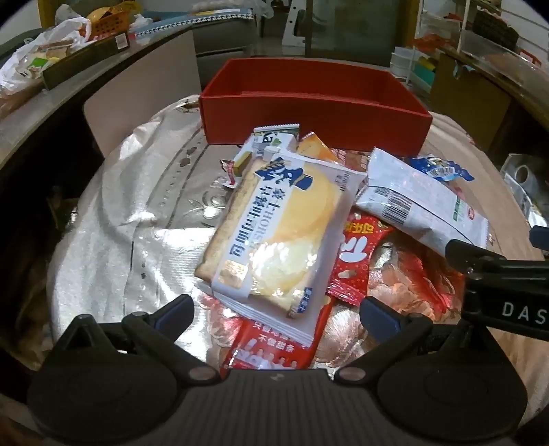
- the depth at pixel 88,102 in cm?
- 23.0 centimetres
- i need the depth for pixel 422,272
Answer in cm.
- 20.7 centimetres
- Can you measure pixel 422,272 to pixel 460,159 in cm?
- 24.7 centimetres
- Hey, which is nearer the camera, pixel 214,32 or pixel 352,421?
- pixel 352,421
